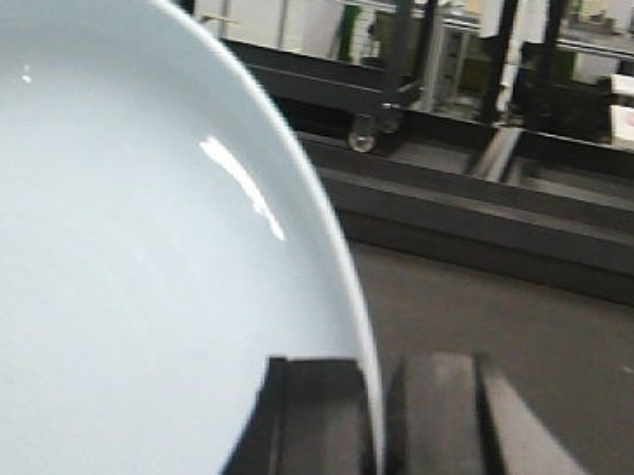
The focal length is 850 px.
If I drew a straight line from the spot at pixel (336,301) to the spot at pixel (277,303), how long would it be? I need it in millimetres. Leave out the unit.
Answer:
17
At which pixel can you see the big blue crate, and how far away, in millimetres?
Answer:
not in the image
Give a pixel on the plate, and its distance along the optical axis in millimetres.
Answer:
(47,315), 167 mm
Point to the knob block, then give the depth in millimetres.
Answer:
no knob block in this image
